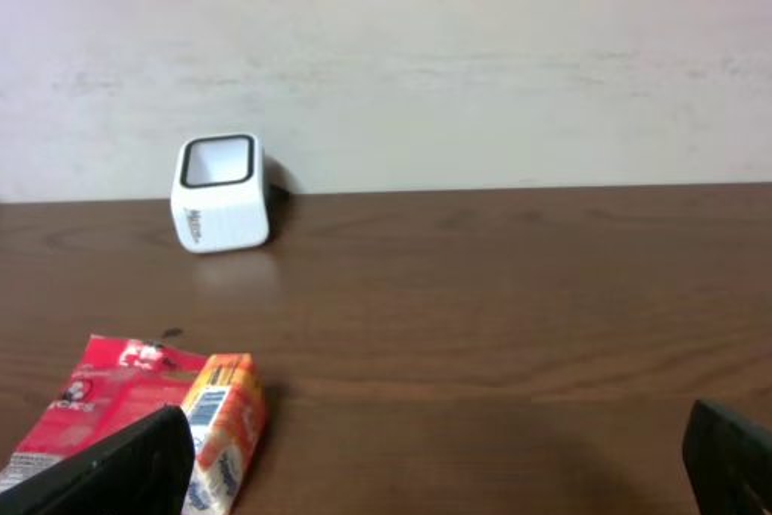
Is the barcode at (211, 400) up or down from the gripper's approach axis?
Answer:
Move the gripper down.
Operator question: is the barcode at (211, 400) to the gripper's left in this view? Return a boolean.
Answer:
True
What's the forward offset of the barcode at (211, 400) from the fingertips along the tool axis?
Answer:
Roughly 130 mm ahead of the tips.
